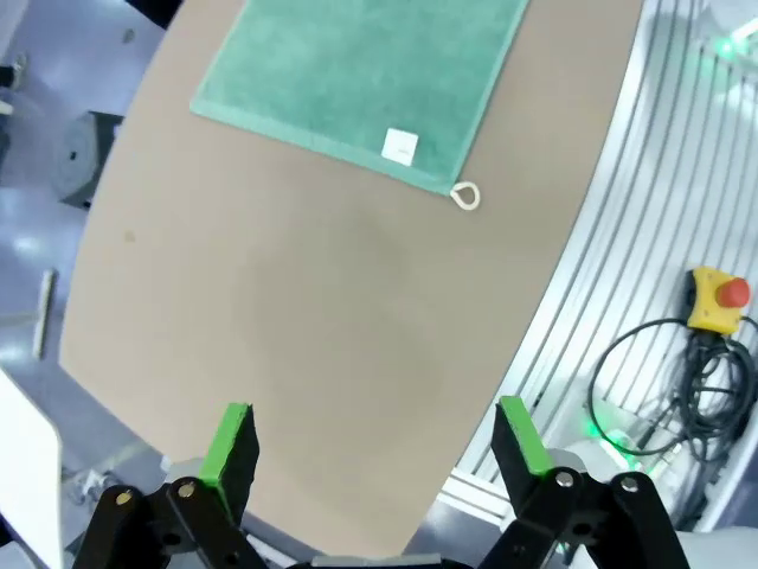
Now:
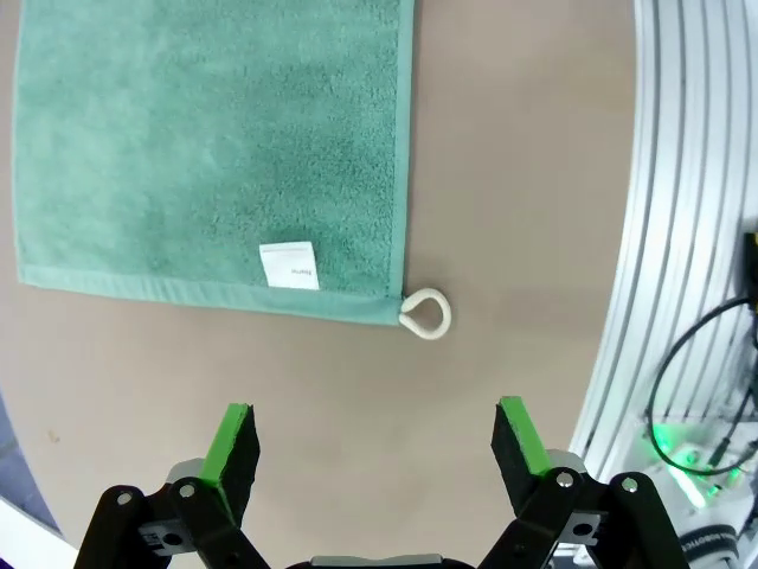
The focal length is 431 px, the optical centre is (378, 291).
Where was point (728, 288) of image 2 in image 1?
[668, 309]
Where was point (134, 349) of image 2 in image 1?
[263, 172]
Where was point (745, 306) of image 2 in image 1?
[681, 327]
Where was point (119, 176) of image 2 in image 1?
[312, 69]
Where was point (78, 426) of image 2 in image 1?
[165, 225]
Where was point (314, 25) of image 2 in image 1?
[457, 39]
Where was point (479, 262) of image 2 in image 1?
[503, 177]
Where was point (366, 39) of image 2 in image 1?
[480, 55]
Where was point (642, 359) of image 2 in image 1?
[592, 339]
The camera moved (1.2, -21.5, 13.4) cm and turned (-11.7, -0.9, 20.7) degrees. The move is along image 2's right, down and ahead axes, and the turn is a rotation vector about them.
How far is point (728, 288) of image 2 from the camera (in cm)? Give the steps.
In image 1: (668, 309)
Lens distortion: too large to triangulate
Depth ≈ 33.9 cm
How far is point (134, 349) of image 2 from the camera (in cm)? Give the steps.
In image 1: (263, 172)
Lens distortion: too large to triangulate
Depth ≈ 29.6 cm
